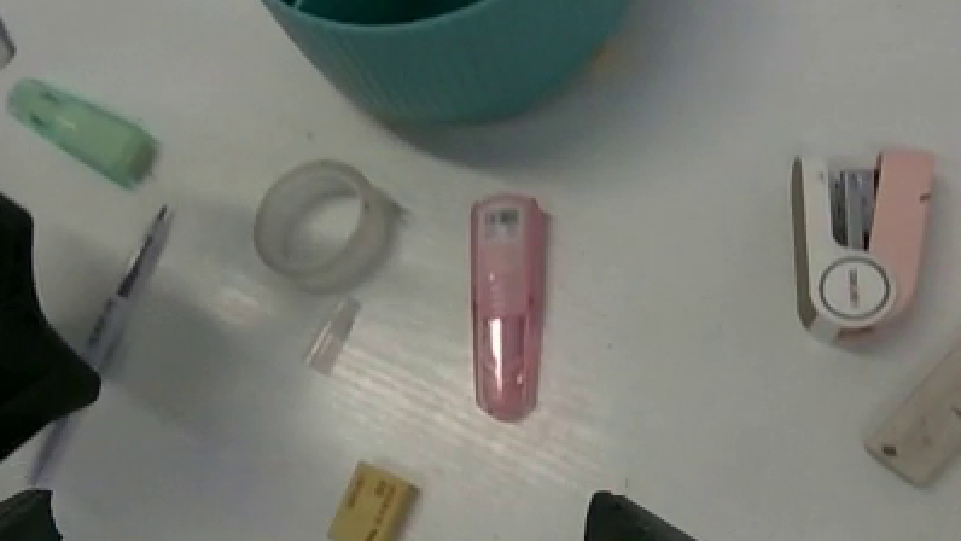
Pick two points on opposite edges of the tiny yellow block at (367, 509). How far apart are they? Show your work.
Physical size ≈ 2.4 cm
Opposite edges: (344, 499), (402, 525)
Size in the image = sqrt((402 - 344)^2 + (525 - 499)^2) = 64 px
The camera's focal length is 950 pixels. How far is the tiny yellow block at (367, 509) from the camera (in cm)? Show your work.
Distance from the camera = focal length * physical size / size in the image = 950 * 2.4 / 64 = 35.6 cm
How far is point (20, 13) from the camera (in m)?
0.475
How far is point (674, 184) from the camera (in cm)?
35.4
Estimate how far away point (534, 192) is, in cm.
37.1
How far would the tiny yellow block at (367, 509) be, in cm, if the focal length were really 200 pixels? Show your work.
Distance from the camera = focal length * physical size / size in the image = 200 * 2.4 / 64 = 7.5 cm
